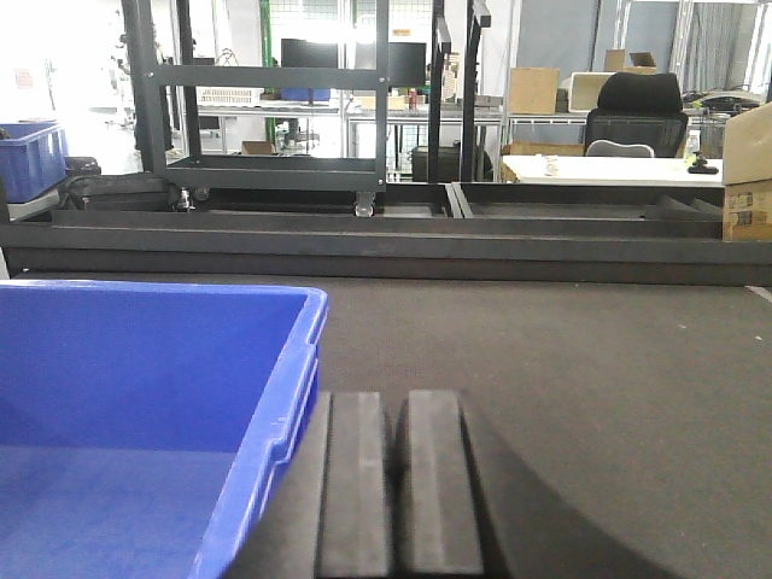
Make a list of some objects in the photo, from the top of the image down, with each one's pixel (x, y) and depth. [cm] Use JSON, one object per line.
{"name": "black metal frame", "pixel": [148, 76], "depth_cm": 168.7}
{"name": "cardboard box", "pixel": [748, 136], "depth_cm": 116.7}
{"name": "white chair", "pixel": [598, 147], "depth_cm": 302.2}
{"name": "blue storage crate", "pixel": [33, 161], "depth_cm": 165.5}
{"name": "black bag", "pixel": [75, 165], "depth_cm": 164.6}
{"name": "white desk", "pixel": [527, 169], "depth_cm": 251.4}
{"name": "black bag", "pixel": [142, 191], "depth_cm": 166.9}
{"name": "blue plastic bin", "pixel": [146, 430], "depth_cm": 58.1}

